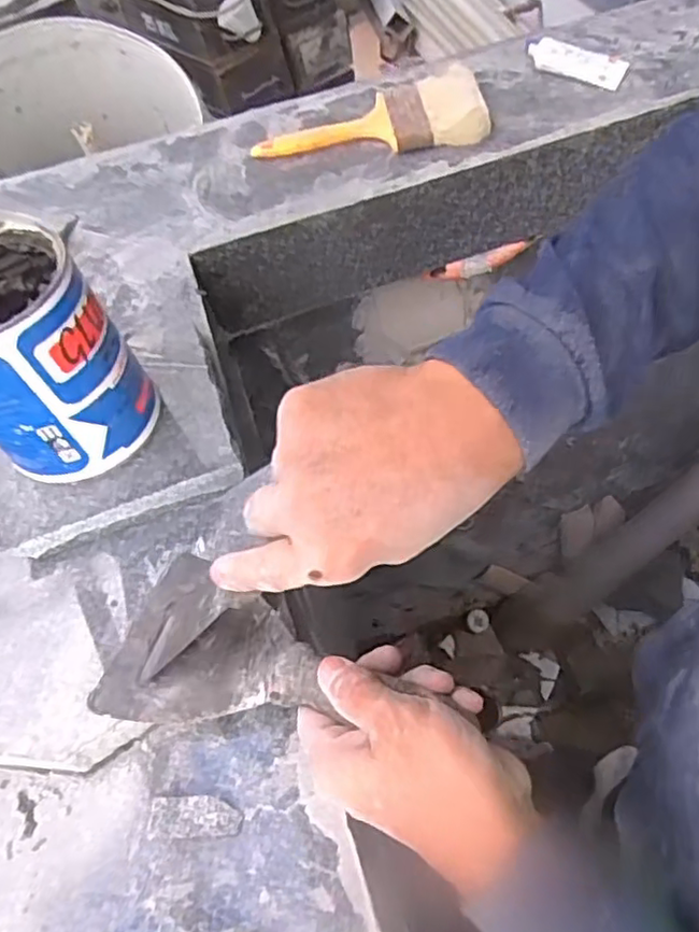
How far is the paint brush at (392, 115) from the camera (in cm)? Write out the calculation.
Edges: (253, 157), (473, 73)
Actual size across the view ≈ 22.9 cm
Size in pixels = √((473 - 253)² + (157 - 73)²) = 235 px
Focal length ≈ 670 px
Depth = focal length × actual size / size in pixels = 670 × 22.9 / 235 = 65.3 cm
